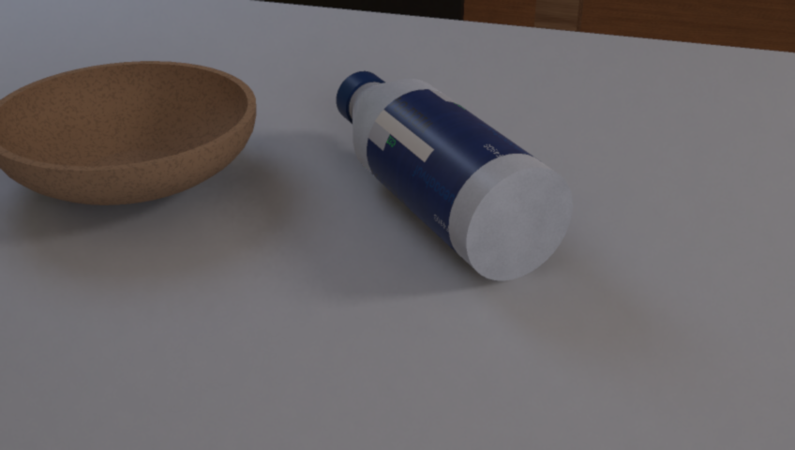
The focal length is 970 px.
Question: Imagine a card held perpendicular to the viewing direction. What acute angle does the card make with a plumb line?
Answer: about 31°

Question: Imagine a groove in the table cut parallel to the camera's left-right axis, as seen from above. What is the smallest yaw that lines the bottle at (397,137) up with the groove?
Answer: about 62°

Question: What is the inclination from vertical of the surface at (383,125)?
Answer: about 37°

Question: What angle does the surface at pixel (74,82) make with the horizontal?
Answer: about 82°

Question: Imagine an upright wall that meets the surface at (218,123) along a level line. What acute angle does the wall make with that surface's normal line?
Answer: about 39°

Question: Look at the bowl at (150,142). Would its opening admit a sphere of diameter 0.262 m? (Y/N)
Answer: N

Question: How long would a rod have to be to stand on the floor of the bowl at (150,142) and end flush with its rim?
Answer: about 0.037 m

